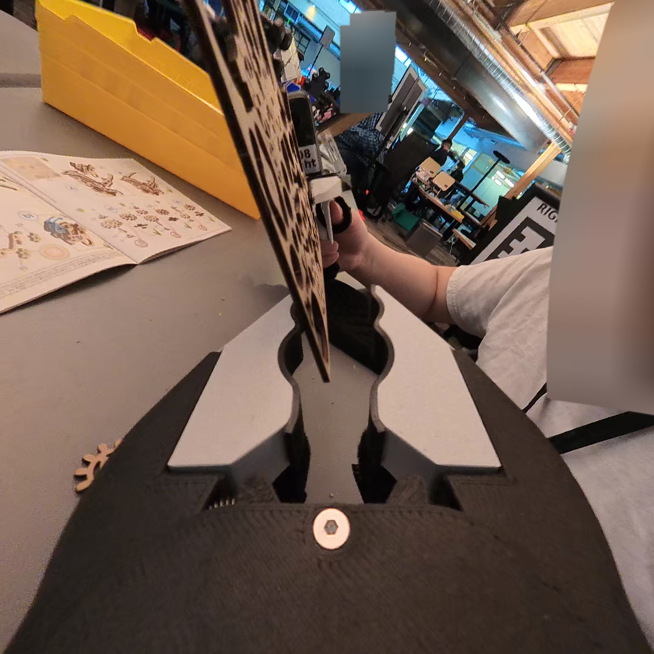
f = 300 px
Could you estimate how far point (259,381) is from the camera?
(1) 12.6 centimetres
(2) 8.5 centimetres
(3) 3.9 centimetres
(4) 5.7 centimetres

(2)

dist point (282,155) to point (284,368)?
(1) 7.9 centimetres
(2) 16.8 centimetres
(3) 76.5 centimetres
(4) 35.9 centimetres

(1)

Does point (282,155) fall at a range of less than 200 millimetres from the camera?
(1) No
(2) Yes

(2)

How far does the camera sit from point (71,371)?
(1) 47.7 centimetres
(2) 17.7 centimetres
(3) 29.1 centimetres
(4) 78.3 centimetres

(2)

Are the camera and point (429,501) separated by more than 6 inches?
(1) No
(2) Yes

(1)

